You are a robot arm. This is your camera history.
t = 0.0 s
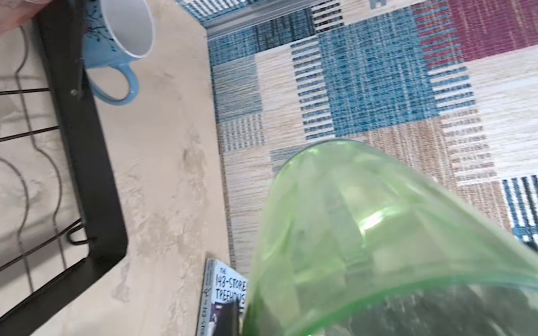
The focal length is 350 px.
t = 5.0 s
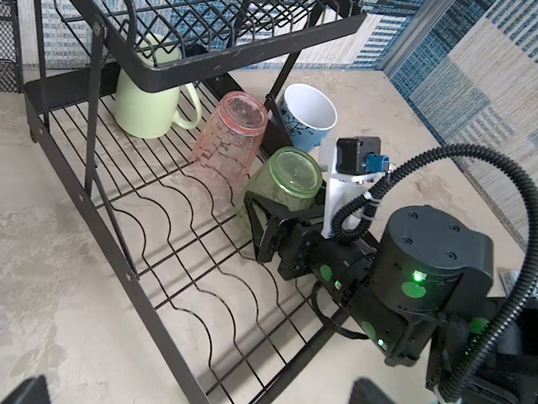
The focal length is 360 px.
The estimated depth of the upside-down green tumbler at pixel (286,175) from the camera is 16.1 inches.
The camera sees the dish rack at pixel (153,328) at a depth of 12.8 inches.
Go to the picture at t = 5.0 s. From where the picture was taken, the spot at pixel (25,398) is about 3.0 inches away.
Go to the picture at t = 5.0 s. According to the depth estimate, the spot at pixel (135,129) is 17.8 inches from the camera.
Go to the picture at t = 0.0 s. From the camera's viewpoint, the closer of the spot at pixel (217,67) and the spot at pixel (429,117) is the spot at pixel (429,117).
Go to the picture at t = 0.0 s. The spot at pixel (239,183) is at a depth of 30.8 inches.
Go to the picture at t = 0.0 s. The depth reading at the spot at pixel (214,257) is 25.8 inches.
